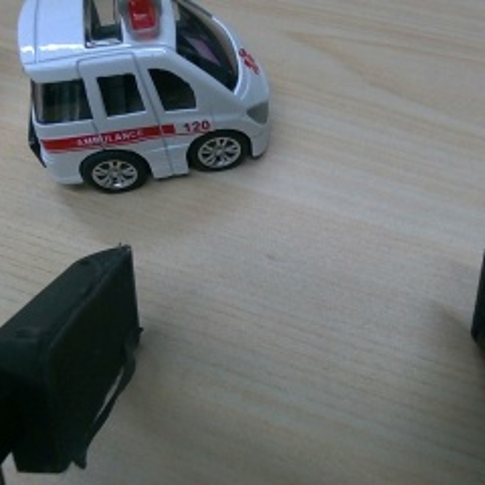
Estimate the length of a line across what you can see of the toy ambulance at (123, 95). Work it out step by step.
Actual span ≈ 5.7 cm
Edge pixels: (31, 95), (267, 95)
Apparent span = 267 - 31 = 236 px
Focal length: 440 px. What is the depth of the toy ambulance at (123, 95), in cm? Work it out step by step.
Distance = focal length × actual span / apparent span = 440 × 5.7 / 236 = 10.6 cm
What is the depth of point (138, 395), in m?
0.10
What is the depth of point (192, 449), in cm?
9.1
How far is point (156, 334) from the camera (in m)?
0.10
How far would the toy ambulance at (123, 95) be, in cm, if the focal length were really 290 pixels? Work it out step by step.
Distance = focal length × actual span / apparent span = 290 × 5.7 / 236 = 7.0 cm
